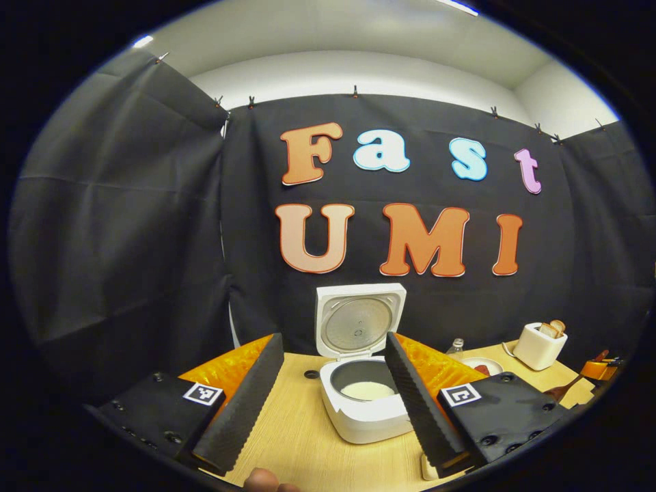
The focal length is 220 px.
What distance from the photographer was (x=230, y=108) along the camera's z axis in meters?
0.931

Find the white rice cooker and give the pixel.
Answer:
(367, 417)

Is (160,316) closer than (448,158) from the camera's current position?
Yes

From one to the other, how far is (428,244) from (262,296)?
2.510 feet

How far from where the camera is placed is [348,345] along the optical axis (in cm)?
53.9

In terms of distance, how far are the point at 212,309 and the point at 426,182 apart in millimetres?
1104

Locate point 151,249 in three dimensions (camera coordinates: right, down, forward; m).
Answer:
(-0.591, 0.010, 0.554)

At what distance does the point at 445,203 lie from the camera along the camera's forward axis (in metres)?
0.777

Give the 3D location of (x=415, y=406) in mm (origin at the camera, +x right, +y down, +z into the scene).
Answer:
(40, 84, 68)

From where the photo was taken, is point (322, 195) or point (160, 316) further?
point (322, 195)

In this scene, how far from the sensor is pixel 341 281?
86.9 centimetres

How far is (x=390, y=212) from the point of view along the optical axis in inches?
32.00

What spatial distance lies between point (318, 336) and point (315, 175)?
0.695 m

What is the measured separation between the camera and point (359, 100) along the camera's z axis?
2.728 feet

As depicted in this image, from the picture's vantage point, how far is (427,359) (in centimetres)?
9.8

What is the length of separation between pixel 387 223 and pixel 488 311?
2.144ft

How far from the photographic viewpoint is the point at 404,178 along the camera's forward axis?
80.6 cm

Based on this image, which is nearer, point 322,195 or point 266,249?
point 322,195
